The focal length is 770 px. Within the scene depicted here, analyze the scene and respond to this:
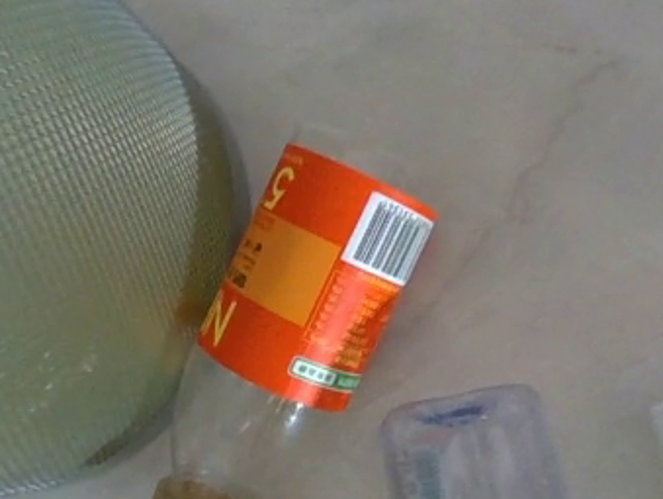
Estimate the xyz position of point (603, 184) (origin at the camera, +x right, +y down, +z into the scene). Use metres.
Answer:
(0.098, -0.023, 0.279)

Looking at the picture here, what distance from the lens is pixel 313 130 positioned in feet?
1.055

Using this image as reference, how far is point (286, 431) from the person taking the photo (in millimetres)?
265

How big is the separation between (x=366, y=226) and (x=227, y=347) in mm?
60

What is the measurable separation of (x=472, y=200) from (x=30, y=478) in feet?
0.622

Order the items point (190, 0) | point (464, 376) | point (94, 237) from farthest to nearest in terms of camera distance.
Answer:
point (190, 0)
point (464, 376)
point (94, 237)

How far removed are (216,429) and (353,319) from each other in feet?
0.199

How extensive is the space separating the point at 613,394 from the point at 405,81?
0.472ft

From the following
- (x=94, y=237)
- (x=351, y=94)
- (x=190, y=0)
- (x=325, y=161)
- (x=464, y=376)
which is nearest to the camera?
(x=94, y=237)

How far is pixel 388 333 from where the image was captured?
0.961ft

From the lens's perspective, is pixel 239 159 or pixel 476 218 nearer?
pixel 476 218

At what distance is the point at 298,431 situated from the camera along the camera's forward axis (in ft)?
0.879

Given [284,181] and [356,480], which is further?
[356,480]

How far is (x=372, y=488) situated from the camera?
282 mm

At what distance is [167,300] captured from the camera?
0.847ft

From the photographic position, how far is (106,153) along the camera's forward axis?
216 mm

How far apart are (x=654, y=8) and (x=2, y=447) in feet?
0.885

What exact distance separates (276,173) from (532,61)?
0.113 metres

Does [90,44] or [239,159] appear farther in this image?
[239,159]

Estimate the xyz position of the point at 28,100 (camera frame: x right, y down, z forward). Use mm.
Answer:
(-72, -35, 180)

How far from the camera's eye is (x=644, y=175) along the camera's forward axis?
0.275 metres

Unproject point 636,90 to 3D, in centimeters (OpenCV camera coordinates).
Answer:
(11.1, -5.8, 28.2)

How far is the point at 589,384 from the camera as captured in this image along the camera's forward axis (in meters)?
0.266
